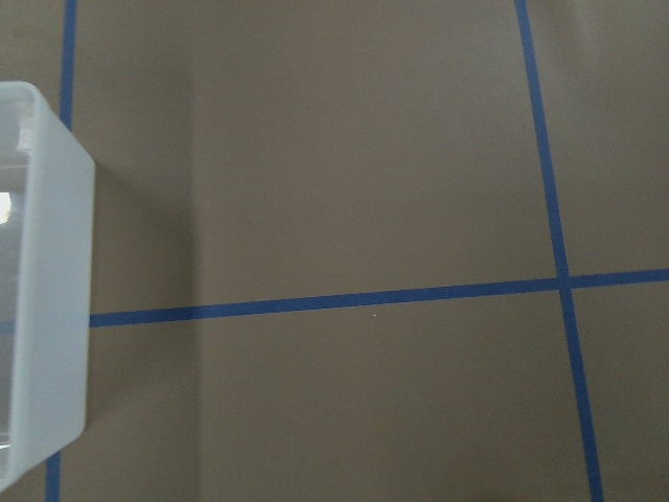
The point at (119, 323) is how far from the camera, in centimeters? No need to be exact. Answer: 30 centimeters
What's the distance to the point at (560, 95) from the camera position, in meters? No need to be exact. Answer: 0.34 meters
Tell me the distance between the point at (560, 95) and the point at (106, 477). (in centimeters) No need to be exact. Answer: 38 centimeters
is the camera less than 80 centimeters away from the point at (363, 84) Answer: yes
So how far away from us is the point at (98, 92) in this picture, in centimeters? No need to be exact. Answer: 32 centimeters
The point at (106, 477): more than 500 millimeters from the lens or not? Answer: no
